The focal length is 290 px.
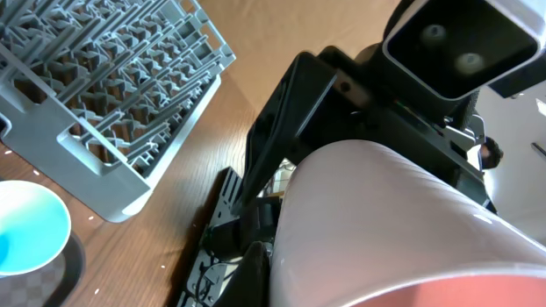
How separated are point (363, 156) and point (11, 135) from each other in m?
0.380

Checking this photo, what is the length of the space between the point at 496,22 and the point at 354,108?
7.0cm

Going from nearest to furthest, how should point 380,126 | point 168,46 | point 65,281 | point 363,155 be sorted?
1. point 363,155
2. point 380,126
3. point 65,281
4. point 168,46

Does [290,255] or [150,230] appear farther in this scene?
[150,230]

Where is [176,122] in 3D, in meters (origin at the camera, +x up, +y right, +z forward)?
(0.060, -0.187, 0.551)

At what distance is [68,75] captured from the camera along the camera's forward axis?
0.403m

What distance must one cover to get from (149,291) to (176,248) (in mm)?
79

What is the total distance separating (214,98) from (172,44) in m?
0.174

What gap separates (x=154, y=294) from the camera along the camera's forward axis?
396 millimetres

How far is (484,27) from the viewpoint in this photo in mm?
106

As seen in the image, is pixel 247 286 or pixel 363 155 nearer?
pixel 247 286

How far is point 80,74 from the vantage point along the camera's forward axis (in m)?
0.409

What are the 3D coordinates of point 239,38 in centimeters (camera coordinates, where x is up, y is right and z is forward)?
(34.3, -10.0, 84.7)

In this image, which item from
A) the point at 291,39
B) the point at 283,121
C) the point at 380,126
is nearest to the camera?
the point at 283,121

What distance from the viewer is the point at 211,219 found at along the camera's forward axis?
52.4 cm

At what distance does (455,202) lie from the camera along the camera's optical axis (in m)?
0.066

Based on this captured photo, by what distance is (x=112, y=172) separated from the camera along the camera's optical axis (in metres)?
0.331

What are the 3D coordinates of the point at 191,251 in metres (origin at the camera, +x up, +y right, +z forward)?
(-0.167, -0.138, 0.484)

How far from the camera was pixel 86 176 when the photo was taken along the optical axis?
0.337 m

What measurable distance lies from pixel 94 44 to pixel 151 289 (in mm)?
392

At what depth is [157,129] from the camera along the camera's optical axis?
0.426m

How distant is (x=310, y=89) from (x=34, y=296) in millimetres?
344

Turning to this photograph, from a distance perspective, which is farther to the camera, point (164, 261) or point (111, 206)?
point (164, 261)
